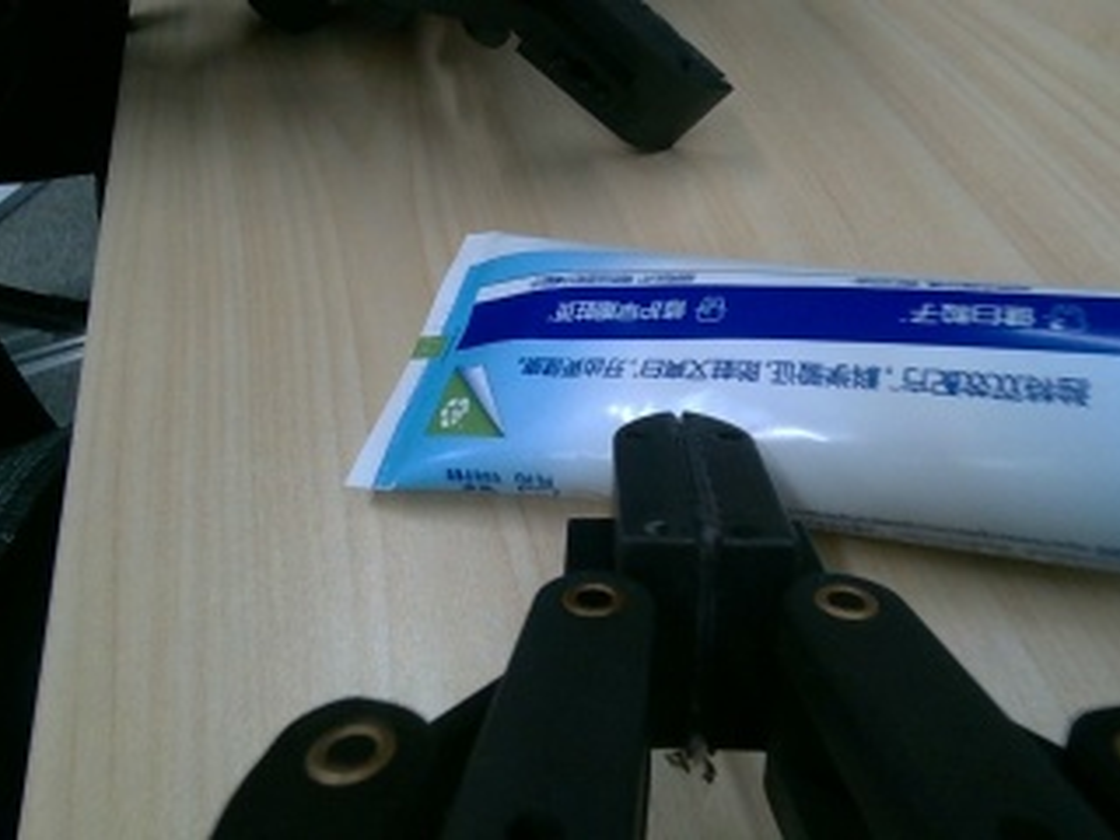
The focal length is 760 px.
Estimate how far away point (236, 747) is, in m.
0.117
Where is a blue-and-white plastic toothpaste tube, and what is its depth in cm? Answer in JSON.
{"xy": [1083, 428], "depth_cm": 10.0}
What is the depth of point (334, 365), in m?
0.157
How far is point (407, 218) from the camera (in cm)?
17.8
